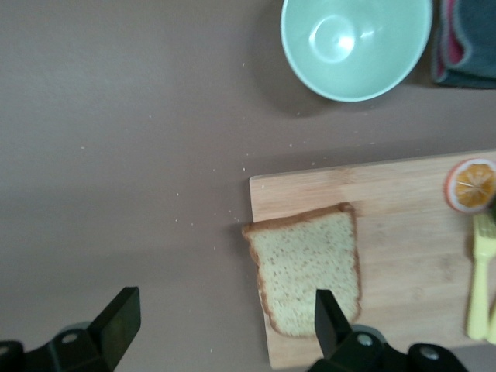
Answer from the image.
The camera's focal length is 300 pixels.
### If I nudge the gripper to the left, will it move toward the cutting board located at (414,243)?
No.

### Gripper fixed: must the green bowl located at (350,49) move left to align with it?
Yes.

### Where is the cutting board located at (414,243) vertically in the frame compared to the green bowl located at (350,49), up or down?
down

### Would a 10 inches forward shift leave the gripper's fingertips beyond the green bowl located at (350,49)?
Yes.

